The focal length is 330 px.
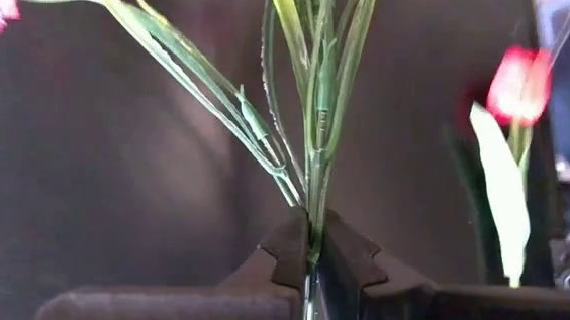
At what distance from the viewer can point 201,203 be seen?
175 mm

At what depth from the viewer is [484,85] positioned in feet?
0.793

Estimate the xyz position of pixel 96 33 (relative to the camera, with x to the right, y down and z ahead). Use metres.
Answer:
(-0.102, -0.068, 0.176)

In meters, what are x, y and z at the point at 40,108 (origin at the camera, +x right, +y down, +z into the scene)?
(-0.123, -0.026, 0.162)

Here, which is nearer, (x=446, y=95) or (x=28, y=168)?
(x=28, y=168)

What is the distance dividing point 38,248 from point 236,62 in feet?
0.459

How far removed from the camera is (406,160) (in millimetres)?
213

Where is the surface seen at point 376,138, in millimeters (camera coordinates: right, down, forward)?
(58, -13, 210)

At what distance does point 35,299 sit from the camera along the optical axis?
5.81 inches

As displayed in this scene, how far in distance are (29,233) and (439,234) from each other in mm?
228

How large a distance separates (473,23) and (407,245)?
17.7 centimetres

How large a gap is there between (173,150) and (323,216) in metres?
0.110

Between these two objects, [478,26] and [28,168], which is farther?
[478,26]

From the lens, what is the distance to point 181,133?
0.586 ft

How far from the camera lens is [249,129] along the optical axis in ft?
0.619

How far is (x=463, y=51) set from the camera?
0.242 meters

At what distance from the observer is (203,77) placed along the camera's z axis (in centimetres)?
18.7

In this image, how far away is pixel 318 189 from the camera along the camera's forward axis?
105mm

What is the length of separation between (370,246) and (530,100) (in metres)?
0.210

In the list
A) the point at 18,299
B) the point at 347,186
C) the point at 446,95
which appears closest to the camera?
the point at 18,299

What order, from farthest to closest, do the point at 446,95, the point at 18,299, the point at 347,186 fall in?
the point at 446,95 > the point at 347,186 > the point at 18,299

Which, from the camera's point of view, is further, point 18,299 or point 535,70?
point 535,70

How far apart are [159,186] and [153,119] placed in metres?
0.036
